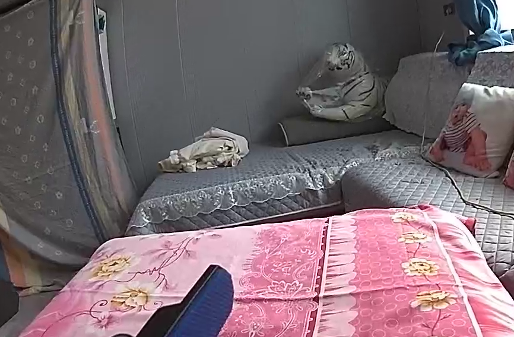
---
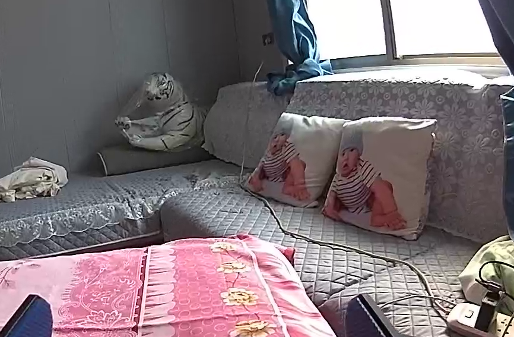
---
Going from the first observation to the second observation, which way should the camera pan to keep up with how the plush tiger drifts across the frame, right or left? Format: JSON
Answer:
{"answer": "left"}
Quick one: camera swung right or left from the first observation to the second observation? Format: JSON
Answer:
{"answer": "right"}
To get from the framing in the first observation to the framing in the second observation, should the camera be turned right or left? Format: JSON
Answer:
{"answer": "right"}
